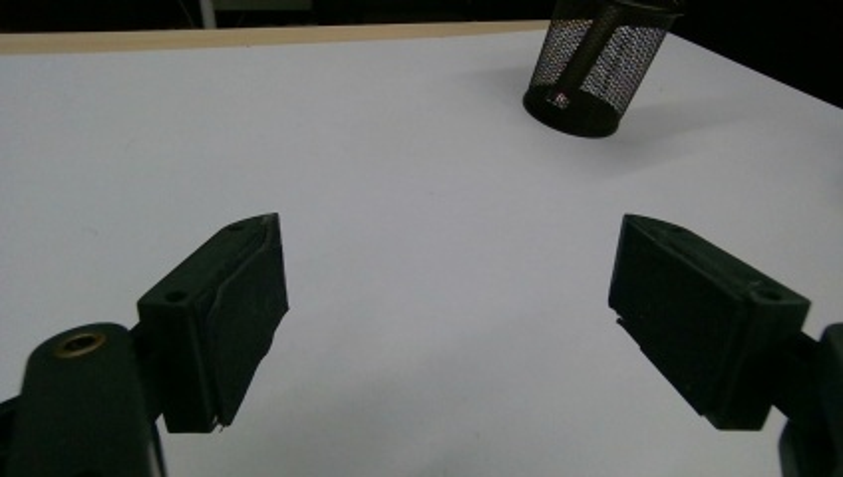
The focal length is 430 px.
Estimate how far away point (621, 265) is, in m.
0.100
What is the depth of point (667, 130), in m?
0.383
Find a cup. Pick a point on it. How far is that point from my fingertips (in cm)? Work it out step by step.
Where the fingertips would meet: pixel (460, 246), depth ≈ 11.2 cm
Cup: pixel (595, 68), depth ≈ 31.1 cm
Ahead = object depth - fingertip depth = 31.1 - 11.2 = 19.9 cm
Right of the fingertips ≈ 11.6 cm
Down from the fingertips ≈ -12.5 cm
Total distance = √(ahead² + right² + down²) = √(19.9² + 11.6² + (-12.5)²) = 26.2 cm
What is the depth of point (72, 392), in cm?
5.5
